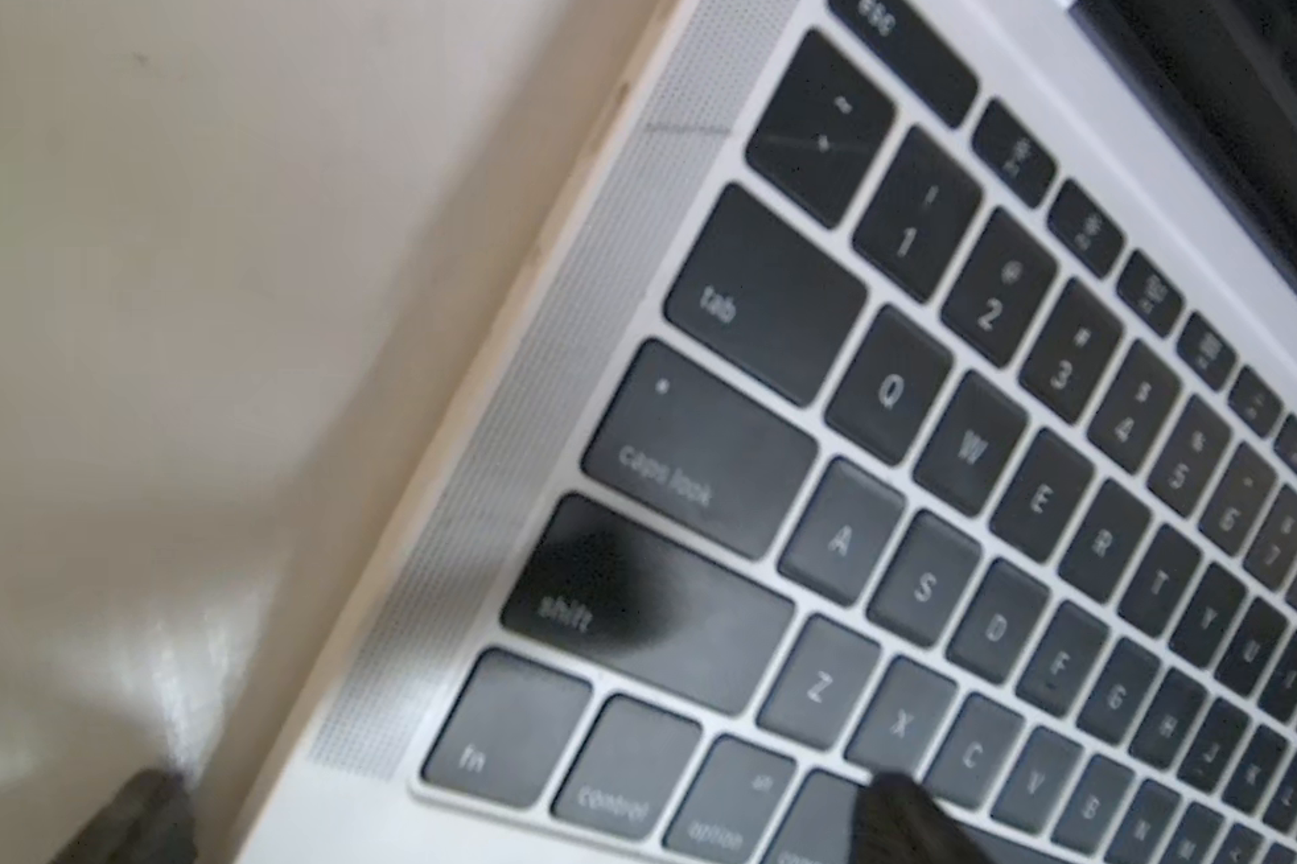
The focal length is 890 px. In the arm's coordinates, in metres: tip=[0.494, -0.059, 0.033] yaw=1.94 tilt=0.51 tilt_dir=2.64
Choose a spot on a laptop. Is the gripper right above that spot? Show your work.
Laptop: pixel (1011, 439)
Going straight down, the gripper lands at: (497, 765)
Error right in the picture: about 0.079 m
Error up in the picture: about 0.029 m
Picture right, in the arm's axes = (cos(yaw), sin(yaw)) = (cos(1.94), sin(1.94)) = (-0.361, 0.933)
Picture up, in the arm's axes = (-sin(yaw), cos(yaw)) = (-0.933, -0.361)
Move = error right * picture right + error up * picture up = 0.079 * (-0.361, 0.933) + 0.029 * (-0.933, -0.361) = (-0.056, 0.063) m
New position = tip + move = (0.494, -0.059) + (-0.056, 0.063) = (0.438, 0.004) m
Length of the move = sqrt((-0.056)^2 + 0.063^2) = 0.084 m
Lined up (within 0.02 m)? 0.084 >= 0.02, so no
